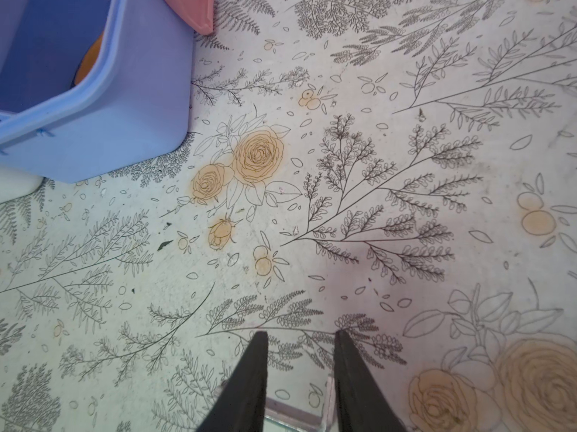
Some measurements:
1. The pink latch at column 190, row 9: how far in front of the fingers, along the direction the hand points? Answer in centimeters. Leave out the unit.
19.1
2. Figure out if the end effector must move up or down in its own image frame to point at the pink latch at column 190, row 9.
up
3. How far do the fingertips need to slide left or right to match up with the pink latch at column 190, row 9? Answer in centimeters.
left: 8.8
